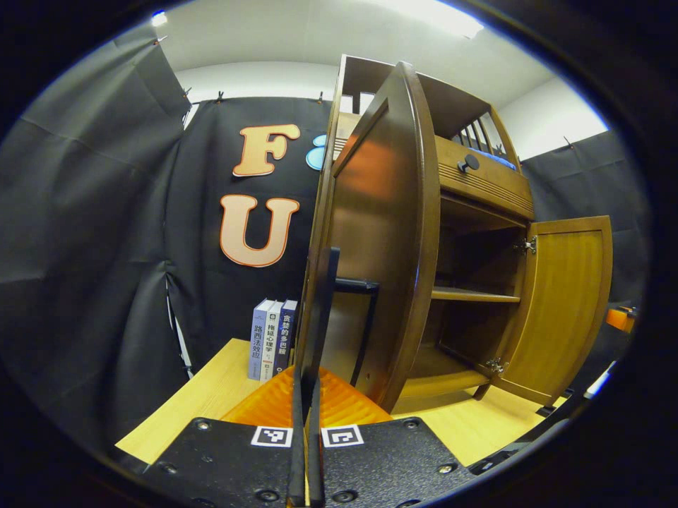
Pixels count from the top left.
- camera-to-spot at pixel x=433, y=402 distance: 44.1 centimeters.
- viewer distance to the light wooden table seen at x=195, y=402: 30.9 centimeters.
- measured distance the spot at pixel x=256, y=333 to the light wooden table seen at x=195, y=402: 26.4 centimeters.
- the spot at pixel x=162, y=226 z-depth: 70.3 centimeters.
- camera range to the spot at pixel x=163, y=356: 62.9 centimeters.
